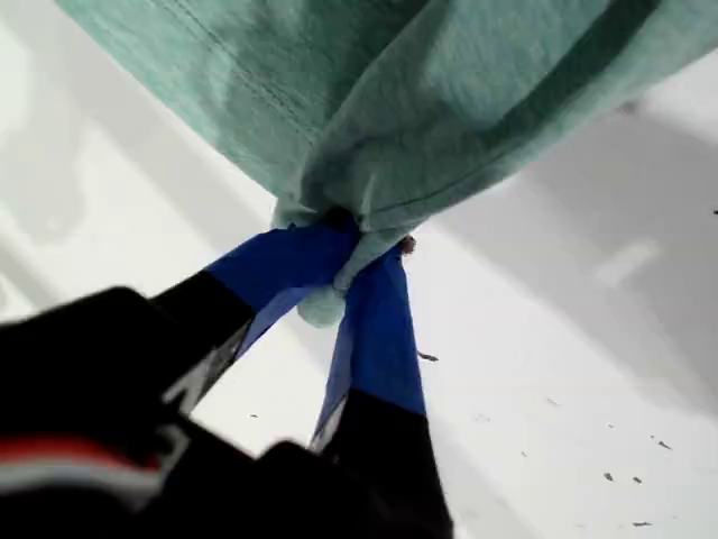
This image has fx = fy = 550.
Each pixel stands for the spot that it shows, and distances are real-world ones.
the spot at x=99, y=126 to the spot at x=668, y=138 dist	178 millimetres
